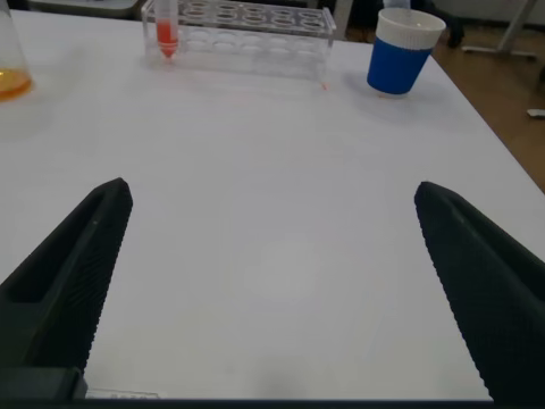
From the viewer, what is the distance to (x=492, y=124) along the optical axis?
205.3cm

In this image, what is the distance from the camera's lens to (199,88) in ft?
1.516

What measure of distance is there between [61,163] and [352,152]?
0.952 feet

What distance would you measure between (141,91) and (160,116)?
0.211ft

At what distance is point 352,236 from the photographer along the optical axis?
1.024 ft

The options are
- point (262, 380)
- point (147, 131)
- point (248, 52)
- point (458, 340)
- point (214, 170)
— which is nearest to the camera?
point (262, 380)

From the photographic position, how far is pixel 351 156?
39.4 centimetres

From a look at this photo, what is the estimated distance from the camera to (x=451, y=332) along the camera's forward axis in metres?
0.261

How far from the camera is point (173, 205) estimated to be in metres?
0.311

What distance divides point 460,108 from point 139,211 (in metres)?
0.431

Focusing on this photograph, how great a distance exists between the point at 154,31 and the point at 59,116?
19.5 centimetres

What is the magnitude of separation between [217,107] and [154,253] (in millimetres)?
222

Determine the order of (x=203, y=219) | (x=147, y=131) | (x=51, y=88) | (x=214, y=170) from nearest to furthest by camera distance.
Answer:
(x=203, y=219) < (x=214, y=170) < (x=147, y=131) < (x=51, y=88)

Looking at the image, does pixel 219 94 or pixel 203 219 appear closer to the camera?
pixel 203 219

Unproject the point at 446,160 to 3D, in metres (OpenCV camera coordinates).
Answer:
(0.187, -0.047, 0.410)

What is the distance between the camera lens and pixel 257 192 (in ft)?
1.103

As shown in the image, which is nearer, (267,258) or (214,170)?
(267,258)

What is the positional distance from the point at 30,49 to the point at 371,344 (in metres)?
0.559

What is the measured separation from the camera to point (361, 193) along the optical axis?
0.354 meters

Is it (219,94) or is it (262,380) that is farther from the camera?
(219,94)

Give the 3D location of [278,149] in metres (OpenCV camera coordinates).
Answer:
(0.006, -0.057, 0.387)

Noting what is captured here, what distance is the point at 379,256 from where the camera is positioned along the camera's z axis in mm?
301

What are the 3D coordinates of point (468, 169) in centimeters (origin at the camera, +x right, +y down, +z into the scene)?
(20.6, -3.6, 40.3)
